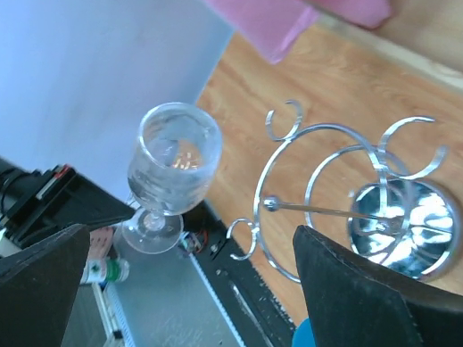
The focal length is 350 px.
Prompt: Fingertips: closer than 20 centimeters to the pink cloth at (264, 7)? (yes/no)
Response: no

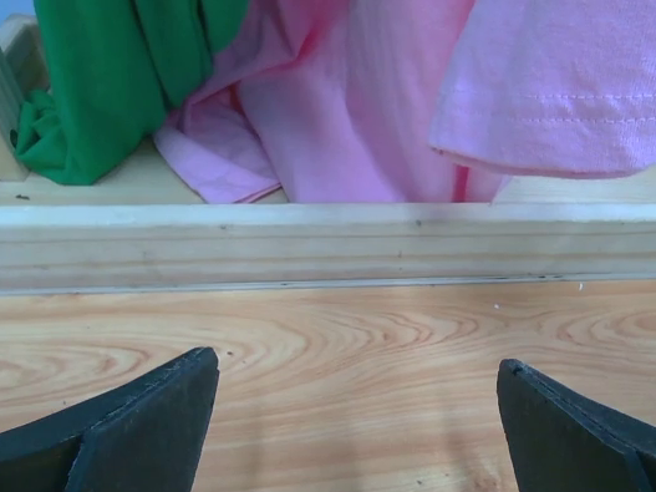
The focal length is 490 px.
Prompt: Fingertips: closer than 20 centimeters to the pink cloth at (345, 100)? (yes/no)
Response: no

